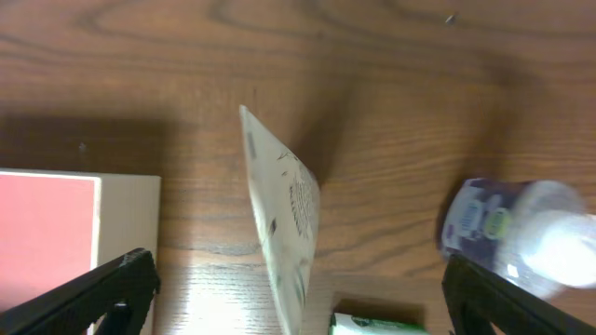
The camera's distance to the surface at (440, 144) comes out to 29.4 centimeters.
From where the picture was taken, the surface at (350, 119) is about 29.7 centimeters away.
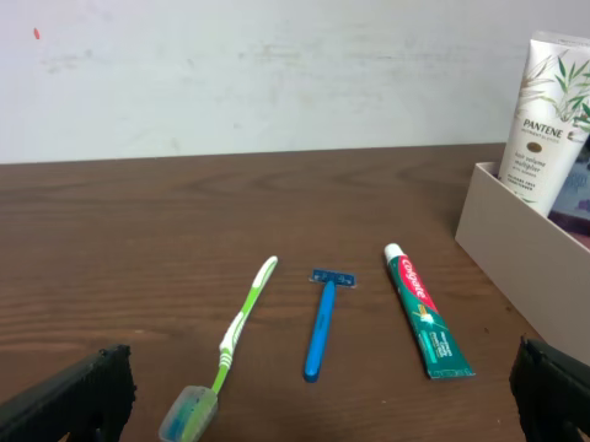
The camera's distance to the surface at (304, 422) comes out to 25.7 centimeters.
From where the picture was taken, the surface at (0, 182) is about 53.1 centimeters away.
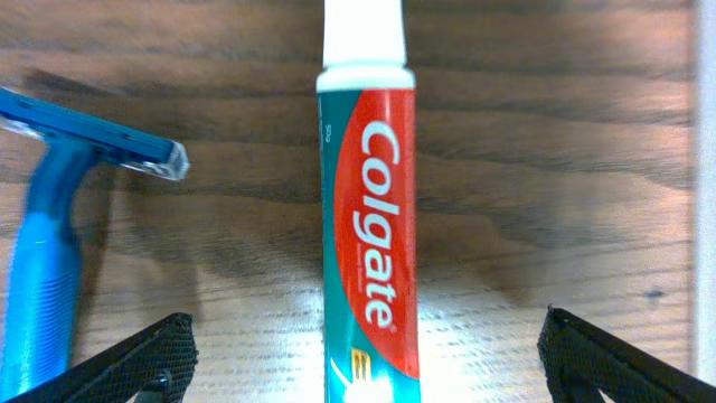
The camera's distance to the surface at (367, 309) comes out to 8.1 centimeters.
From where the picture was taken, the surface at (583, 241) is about 10.1 centimeters away.
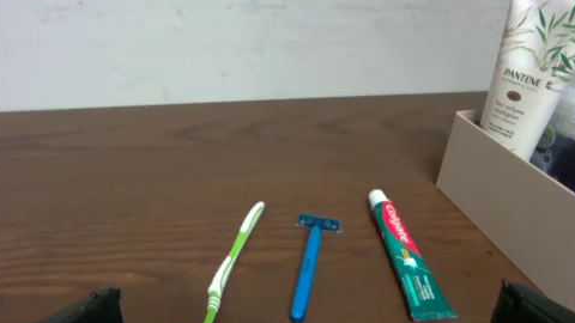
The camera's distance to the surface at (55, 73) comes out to 55.2 centimeters.
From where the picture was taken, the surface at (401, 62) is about 62.8 centimeters away.
